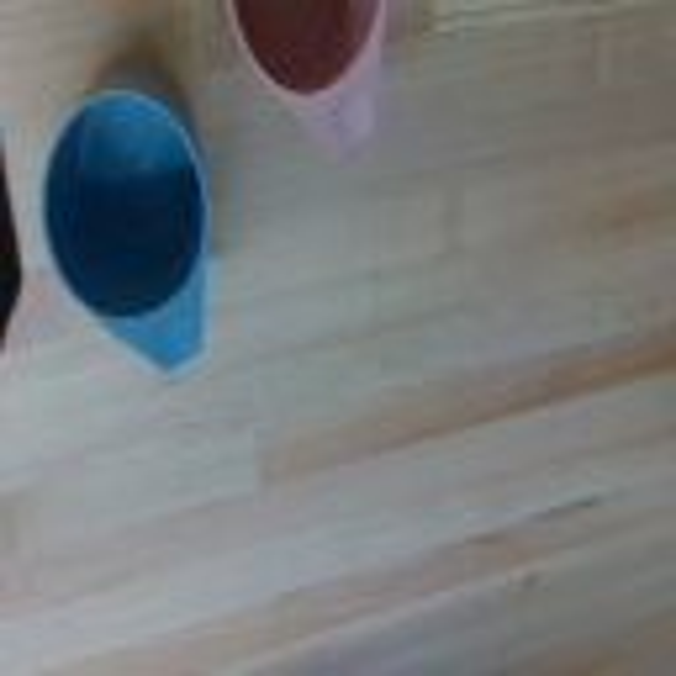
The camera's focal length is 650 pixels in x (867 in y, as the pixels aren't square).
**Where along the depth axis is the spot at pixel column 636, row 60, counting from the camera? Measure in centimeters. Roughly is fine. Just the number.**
49

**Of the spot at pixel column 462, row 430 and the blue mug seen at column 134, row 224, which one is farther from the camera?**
spot at pixel column 462, row 430

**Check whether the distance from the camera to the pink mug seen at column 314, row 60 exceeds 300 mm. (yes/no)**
yes

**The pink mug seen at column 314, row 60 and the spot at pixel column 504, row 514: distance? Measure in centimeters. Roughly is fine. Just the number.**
33

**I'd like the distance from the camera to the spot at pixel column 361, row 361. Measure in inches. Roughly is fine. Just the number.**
19

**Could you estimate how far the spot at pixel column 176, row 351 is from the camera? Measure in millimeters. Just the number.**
365

